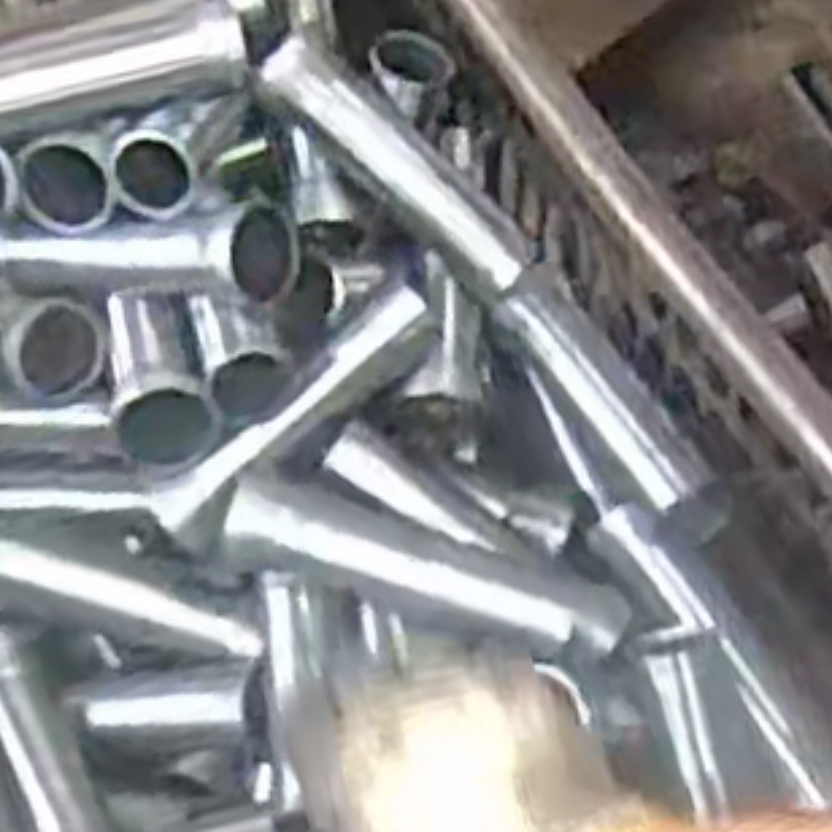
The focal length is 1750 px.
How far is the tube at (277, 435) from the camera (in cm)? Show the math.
Edges: (163, 530), (428, 304)
Physical size ≈ 19.8 cm
Apparent size = √((428 - 163)² + (530 - 304)²) = 348 px
Distance = focal length · physical size / apparent size = 1750 · 19.8 / 348 = 99.6 cm
